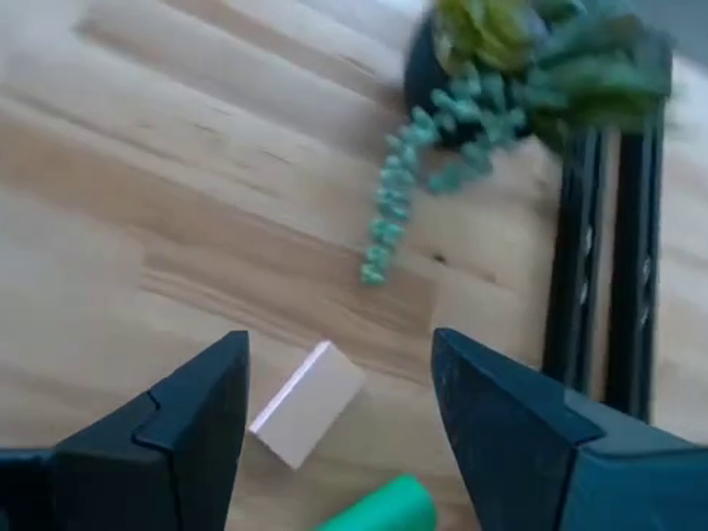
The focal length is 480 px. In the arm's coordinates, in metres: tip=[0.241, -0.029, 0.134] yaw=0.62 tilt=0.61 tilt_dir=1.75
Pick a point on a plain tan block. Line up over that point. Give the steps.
Plain tan block: at (300, 413)
Going straight down, the gripper lands at: (237, 351)
Offset right in the picture: about 0.031 m
Offset up in the picture: about -0.032 m
Picture right, in the arm's axes = (cos(yaw), sin(yaw)) = (cos(0.62), sin(0.62)) = (0.814, 0.581)
Picture up, in the arm's axes = (-sin(yaw), cos(yaw)) = (-0.581, 0.814)
Move = offset right * picture right + offset up * picture up = 0.031 * (0.814, 0.581) + (-0.032) * (-0.581, 0.814) = (0.044, -0.008) m
Target = tip + move = (0.241, -0.029) + (0.044, -0.008) = (0.285, -0.037) m
Length of the move = sqrt(0.044^2 + (-0.008)^2) = 0.045 m
Lined up already (within 0.02 m)? 0.045 >= 0.02, so no
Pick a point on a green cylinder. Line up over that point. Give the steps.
Green cylinder: at (398, 509)
Going straight down, the gripper lands at: (237, 351)
Offset right in the picture: about 0.080 m
Offset up in the picture: about -0.079 m
Picture right, in the arm's axes = (cos(yaw), sin(yaw)) = (cos(0.62), sin(0.62)) = (0.814, 0.581)
Picture up, in the arm's axes = (-sin(yaw), cos(yaw)) = (-0.581, 0.814)
Move = offset right * picture right + offset up * picture up = 0.080 * (0.814, 0.581) + (-0.079) * (-0.581, 0.814) = (0.111, -0.018) m
Target = tip + move = (0.241, -0.029) + (0.111, -0.018) = (0.352, -0.047) m
Length of the move = sqrt(0.111^2 + (-0.018)^2) = 0.112 m
Lined up already (within 0.02 m)? 0.112 >= 0.02, so no
